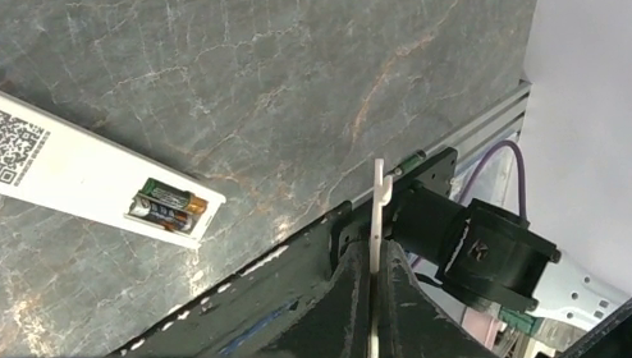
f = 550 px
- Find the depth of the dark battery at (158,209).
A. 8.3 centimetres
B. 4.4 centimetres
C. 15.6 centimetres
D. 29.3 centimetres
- D.
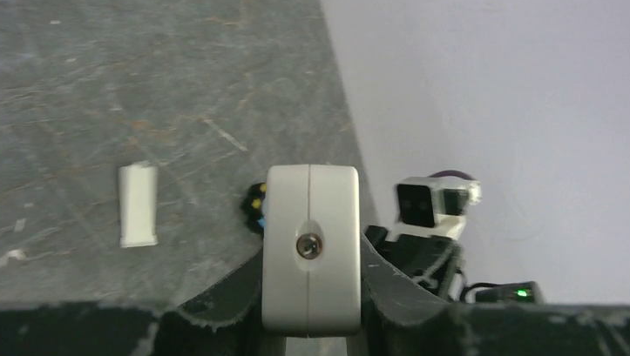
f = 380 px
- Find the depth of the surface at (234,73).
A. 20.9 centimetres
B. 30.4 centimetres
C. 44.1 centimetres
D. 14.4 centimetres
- C.
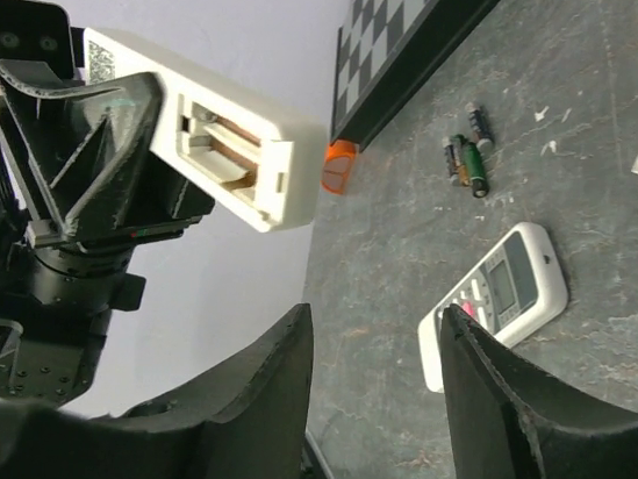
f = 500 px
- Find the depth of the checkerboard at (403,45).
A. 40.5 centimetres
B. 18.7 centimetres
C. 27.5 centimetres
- A.
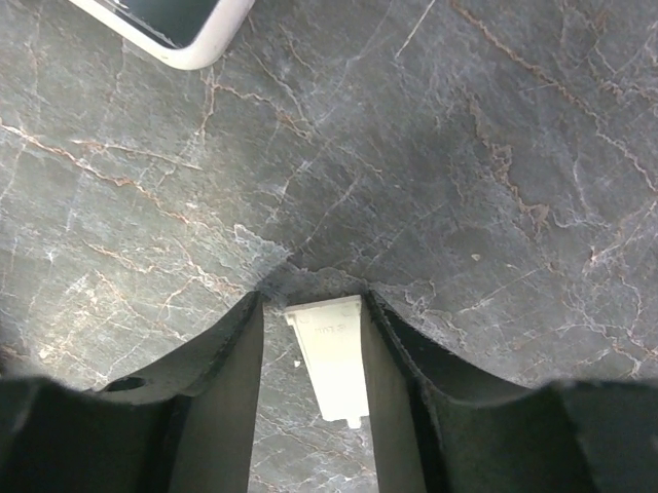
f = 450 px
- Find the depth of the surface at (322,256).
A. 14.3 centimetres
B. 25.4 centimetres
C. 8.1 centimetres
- A.
